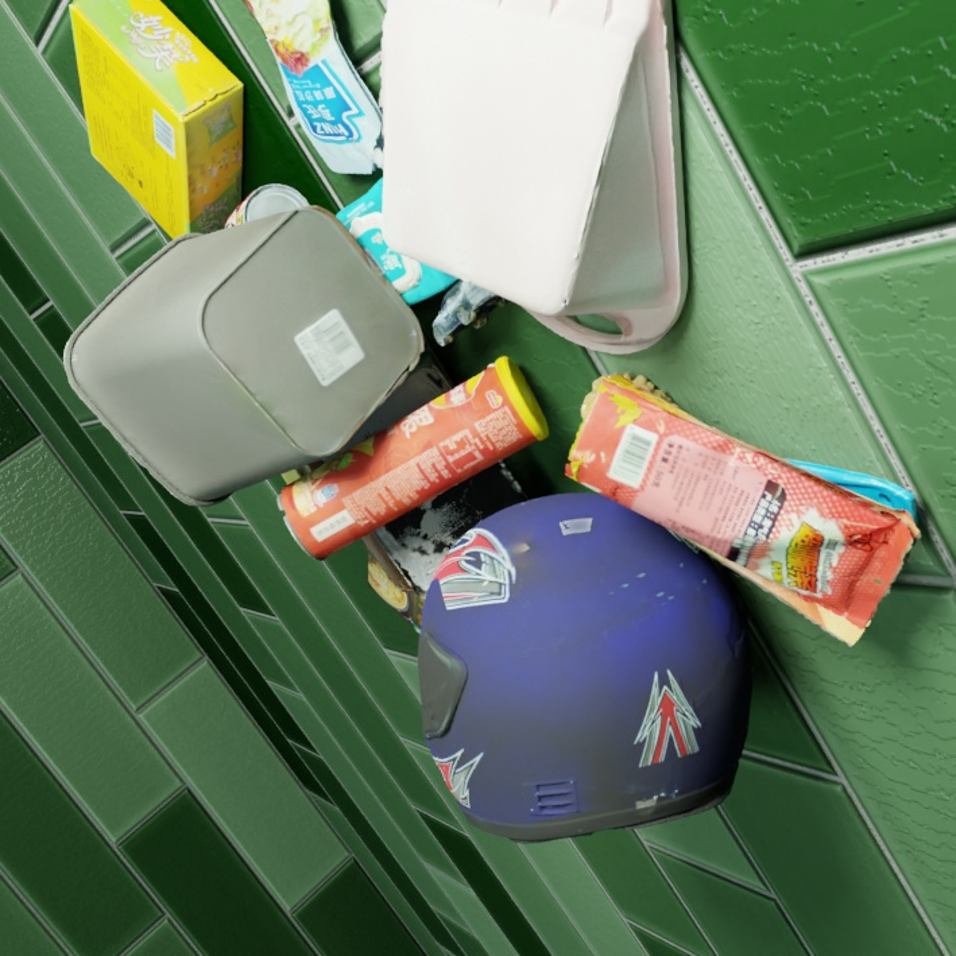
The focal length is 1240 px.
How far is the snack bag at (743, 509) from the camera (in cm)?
76.2
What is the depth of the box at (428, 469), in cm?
111.3
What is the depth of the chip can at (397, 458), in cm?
98.2
